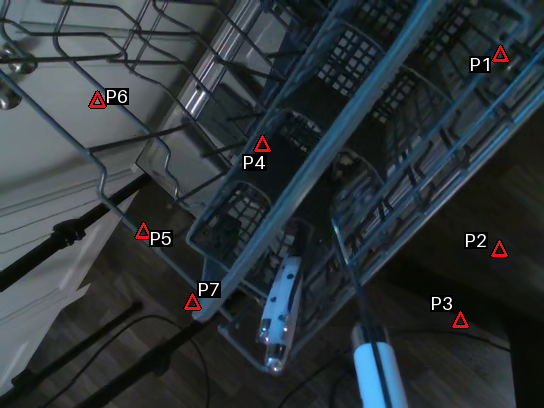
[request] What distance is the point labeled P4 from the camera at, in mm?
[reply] Around 403 mm
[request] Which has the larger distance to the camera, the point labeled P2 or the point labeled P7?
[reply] The point labeled P7
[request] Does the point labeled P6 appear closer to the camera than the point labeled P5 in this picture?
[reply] Yes
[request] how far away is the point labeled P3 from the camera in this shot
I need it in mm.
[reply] Around 1095 mm
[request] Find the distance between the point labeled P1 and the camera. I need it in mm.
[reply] Around 273 mm
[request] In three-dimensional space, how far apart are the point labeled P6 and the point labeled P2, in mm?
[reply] Around 793 mm
